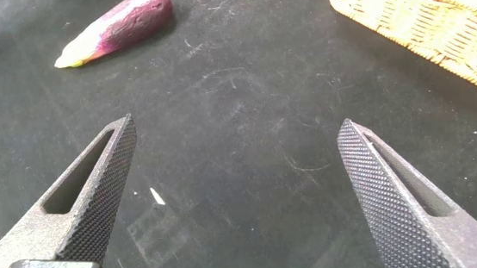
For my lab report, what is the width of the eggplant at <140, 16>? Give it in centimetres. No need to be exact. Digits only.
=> 4
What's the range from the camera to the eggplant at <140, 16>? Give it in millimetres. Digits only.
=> 321
